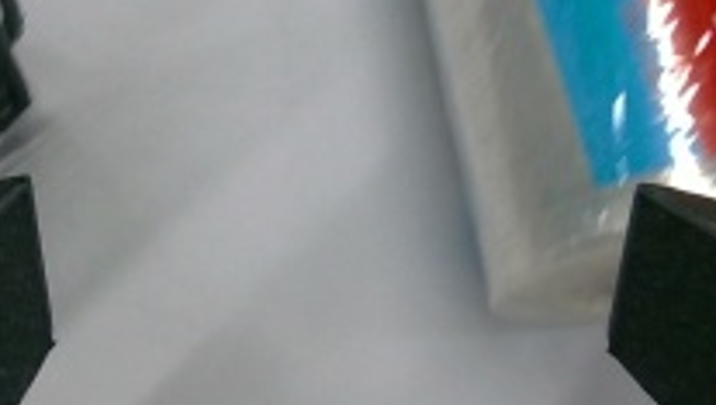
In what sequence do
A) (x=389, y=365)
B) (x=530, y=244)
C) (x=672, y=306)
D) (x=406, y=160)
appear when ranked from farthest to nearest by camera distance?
(x=406, y=160) → (x=389, y=365) → (x=530, y=244) → (x=672, y=306)

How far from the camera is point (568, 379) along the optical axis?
160mm

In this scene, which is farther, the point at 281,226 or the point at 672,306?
the point at 281,226

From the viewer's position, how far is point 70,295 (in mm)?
149

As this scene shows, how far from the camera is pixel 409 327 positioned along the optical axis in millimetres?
159

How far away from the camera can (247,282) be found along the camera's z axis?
15.7cm

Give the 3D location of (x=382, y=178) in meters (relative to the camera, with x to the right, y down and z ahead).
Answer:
(0.005, -0.005, 0.172)

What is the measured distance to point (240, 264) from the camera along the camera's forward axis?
158mm

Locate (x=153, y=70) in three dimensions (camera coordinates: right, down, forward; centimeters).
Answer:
(-4.8, -3.1, 17.4)

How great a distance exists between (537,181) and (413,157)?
0.164 ft

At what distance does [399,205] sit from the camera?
170 millimetres

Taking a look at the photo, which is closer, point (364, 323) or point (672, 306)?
point (672, 306)

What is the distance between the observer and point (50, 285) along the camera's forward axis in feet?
0.490

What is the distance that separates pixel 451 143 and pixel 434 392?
59 mm

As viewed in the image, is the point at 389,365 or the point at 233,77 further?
the point at 233,77

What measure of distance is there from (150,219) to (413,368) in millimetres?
64

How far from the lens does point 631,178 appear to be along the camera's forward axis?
0.385 feet

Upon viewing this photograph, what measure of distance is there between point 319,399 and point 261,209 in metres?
0.043

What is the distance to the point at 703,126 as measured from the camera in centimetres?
11.8

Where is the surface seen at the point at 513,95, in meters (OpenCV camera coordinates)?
(0.027, -0.019, 0.137)

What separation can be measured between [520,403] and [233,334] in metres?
0.061

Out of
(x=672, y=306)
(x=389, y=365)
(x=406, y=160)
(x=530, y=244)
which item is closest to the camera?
(x=672, y=306)

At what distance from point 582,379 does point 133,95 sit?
0.117 m
